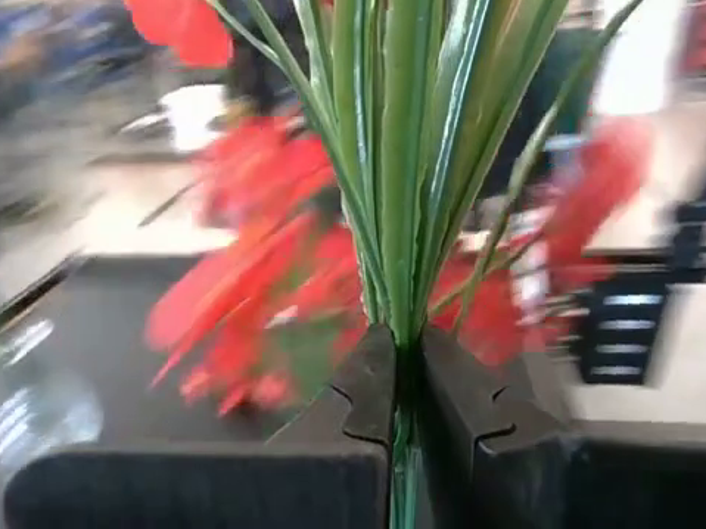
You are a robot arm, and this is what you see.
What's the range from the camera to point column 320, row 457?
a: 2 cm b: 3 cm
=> b
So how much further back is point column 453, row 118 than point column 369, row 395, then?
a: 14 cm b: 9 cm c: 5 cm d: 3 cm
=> d
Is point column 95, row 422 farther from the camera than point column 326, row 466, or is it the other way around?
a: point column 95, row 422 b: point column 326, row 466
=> a
